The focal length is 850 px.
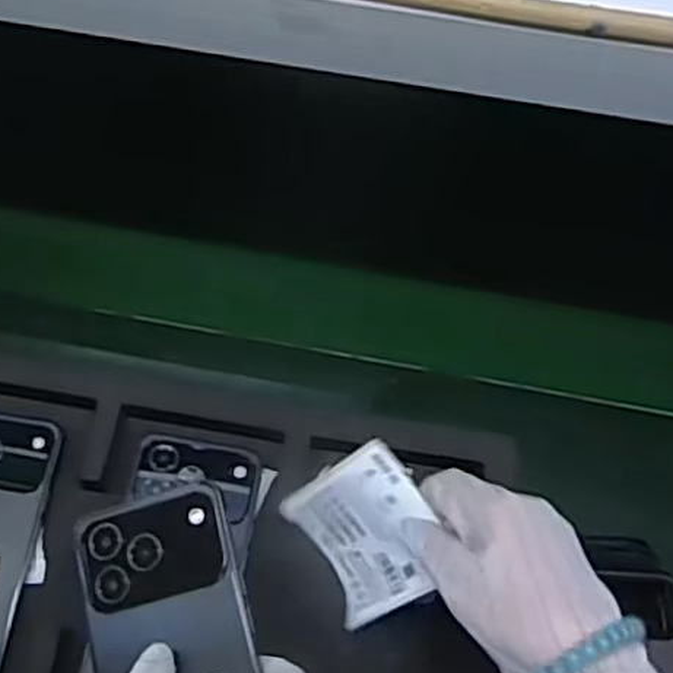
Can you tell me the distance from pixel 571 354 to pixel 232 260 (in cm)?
36.7

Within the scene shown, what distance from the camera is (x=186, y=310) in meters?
0.93

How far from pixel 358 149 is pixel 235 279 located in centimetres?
19.1

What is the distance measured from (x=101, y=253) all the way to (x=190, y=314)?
0.382ft

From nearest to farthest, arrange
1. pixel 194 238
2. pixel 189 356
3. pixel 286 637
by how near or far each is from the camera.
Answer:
pixel 286 637 < pixel 189 356 < pixel 194 238

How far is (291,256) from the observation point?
3.098ft

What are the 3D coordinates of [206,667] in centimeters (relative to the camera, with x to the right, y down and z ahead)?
(-5.7, 14.6, 36.3)

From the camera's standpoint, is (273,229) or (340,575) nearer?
(340,575)

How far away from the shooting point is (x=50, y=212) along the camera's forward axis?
84.9 centimetres

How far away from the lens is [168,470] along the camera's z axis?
1.632 feet

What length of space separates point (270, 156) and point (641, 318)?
1.353ft

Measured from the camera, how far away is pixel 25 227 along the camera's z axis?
84.0 cm

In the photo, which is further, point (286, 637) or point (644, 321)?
point (644, 321)

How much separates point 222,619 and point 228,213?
0.62 meters

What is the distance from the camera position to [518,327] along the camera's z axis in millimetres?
908

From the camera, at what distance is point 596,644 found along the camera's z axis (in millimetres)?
354

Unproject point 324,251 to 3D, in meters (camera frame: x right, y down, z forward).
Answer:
(-0.014, -0.093, 0.949)

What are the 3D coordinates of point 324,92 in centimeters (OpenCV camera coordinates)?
(-1.4, -25.4, 90.9)

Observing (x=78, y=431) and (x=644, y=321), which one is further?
(x=644, y=321)

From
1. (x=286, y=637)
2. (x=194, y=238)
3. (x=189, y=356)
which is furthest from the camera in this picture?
(x=194, y=238)

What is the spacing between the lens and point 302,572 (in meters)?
0.48

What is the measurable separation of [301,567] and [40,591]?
152mm

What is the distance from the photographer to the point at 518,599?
0.37 m
